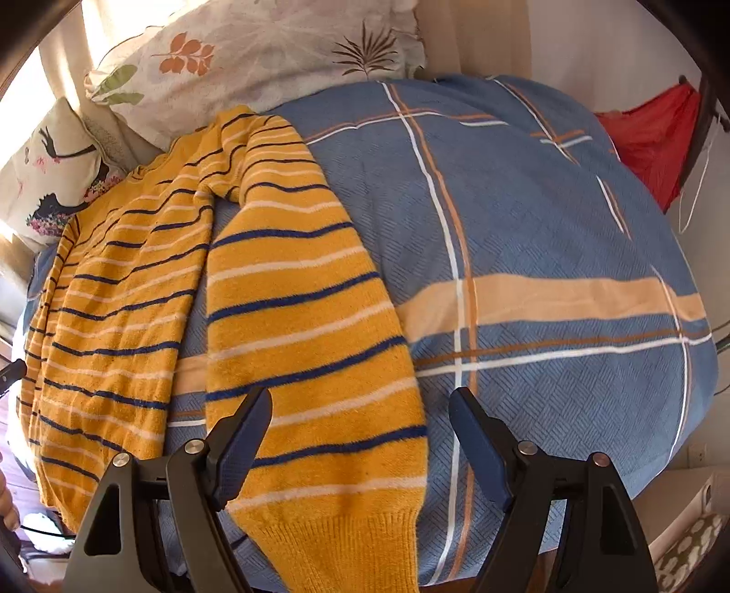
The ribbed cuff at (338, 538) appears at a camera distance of 105 millimeters.
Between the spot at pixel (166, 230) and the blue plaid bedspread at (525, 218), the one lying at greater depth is the spot at pixel (166, 230).
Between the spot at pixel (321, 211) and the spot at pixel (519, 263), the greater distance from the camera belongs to the spot at pixel (321, 211).
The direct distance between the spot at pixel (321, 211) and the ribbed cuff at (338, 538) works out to 199 millimeters.
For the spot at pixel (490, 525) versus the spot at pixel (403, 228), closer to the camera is the spot at pixel (490, 525).
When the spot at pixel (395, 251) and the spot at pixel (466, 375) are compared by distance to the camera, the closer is the spot at pixel (466, 375).
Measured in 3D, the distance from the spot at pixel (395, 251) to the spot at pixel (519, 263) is 81 millimeters.
